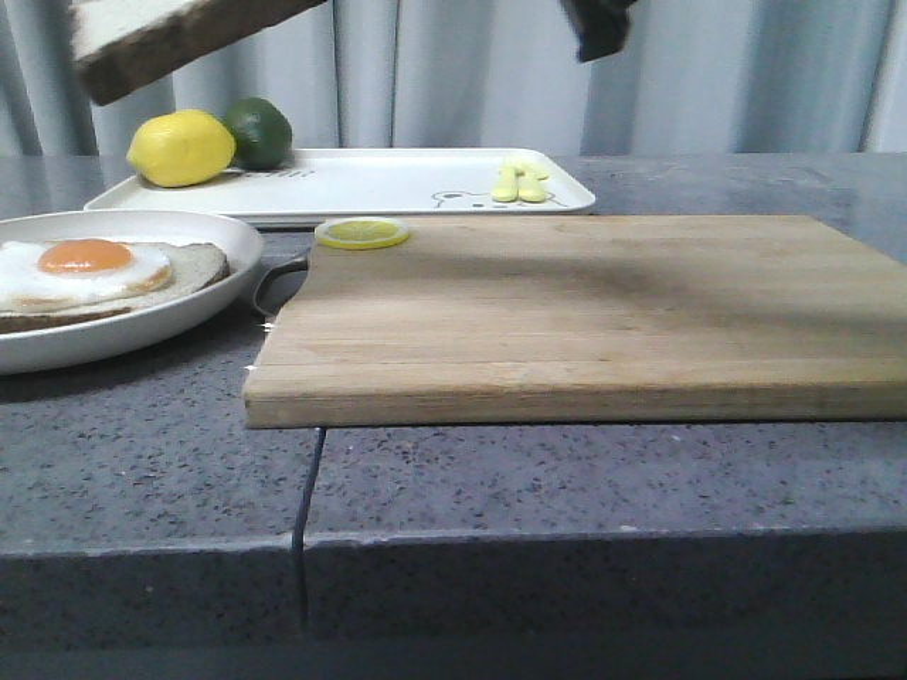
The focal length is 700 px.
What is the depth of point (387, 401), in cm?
25.5
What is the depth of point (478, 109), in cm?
84.5
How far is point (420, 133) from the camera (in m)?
0.799
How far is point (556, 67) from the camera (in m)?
0.784
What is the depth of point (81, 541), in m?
0.202
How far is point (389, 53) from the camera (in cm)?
75.3
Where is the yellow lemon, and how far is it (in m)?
(179, 149), 0.586 m
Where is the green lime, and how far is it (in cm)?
(262, 131), 65.0 cm
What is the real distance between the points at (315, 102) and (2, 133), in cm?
34.6
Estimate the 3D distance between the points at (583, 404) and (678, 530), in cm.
6.1
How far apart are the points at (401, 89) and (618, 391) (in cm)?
60.5
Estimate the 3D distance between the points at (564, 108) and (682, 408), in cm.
61.1
